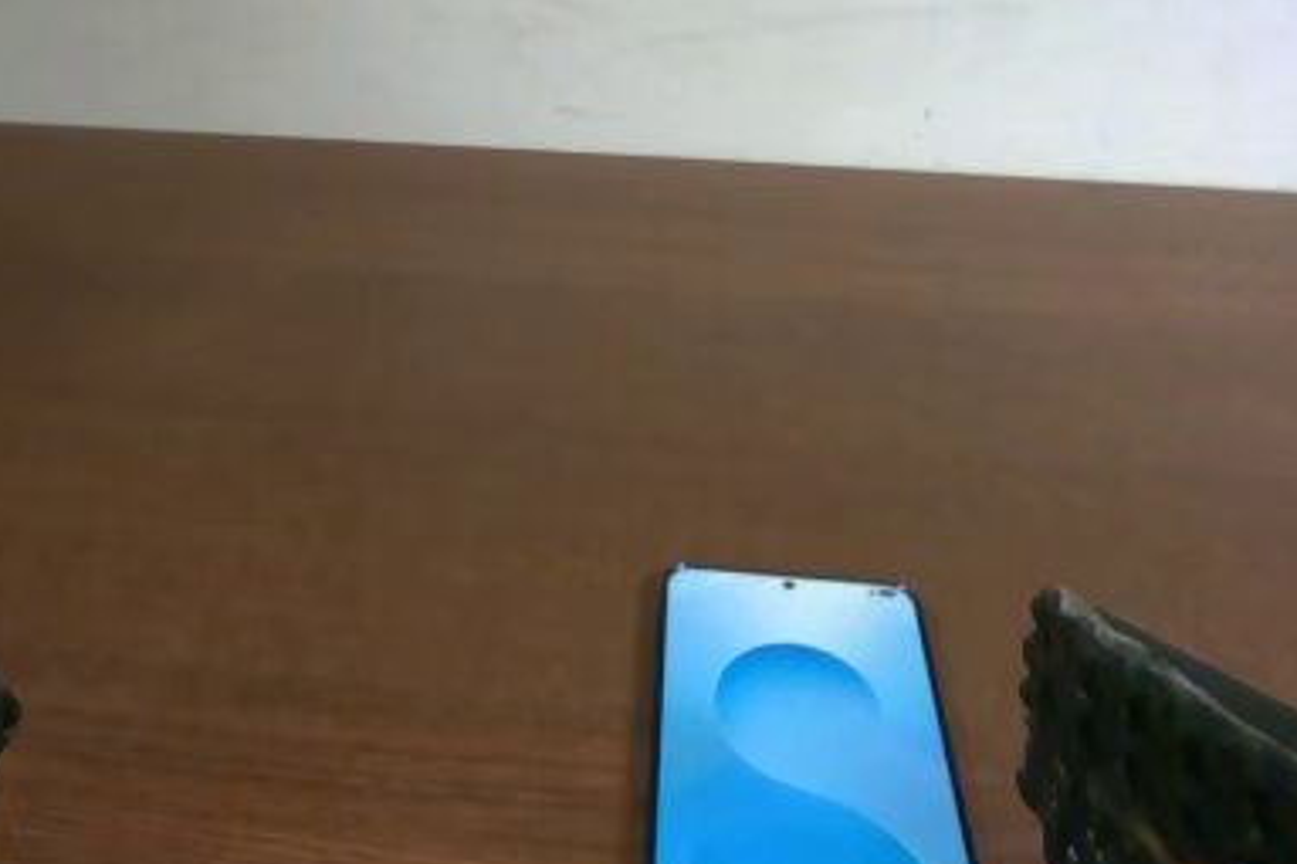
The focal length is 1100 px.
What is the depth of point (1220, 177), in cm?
58.9
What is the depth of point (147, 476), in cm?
38.0
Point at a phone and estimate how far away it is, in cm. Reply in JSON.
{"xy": [807, 797], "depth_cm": 26.8}
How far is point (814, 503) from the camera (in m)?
0.371
